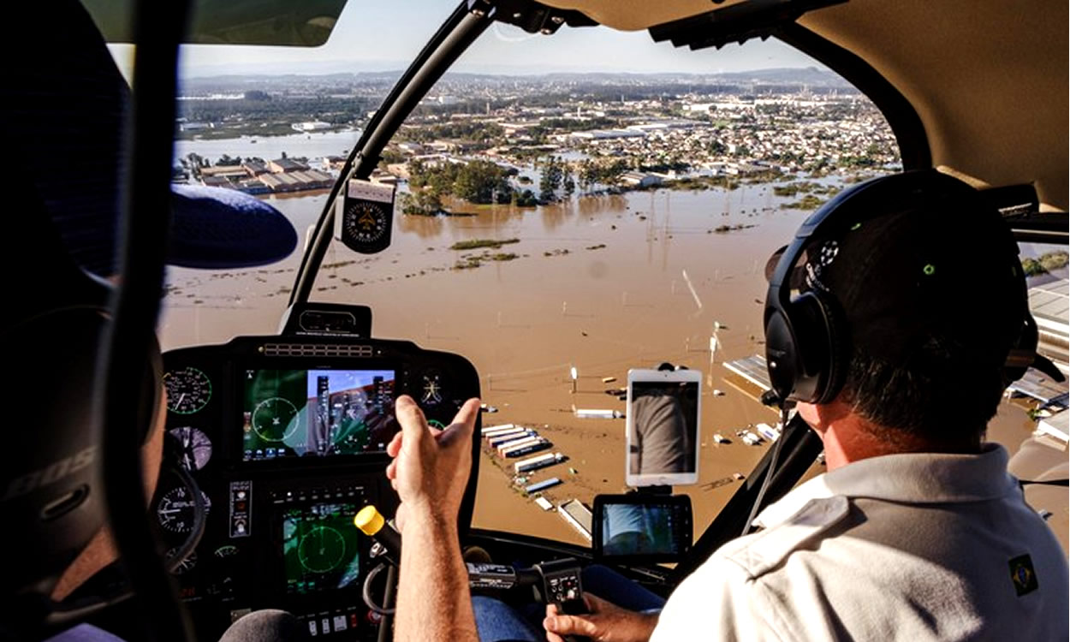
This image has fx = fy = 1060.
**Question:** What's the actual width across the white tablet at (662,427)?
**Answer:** 0.11 m

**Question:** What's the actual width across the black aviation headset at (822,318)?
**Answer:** 0.22 m

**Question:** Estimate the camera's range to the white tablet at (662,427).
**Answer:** 1.63 m

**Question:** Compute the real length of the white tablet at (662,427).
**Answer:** 0.18 m

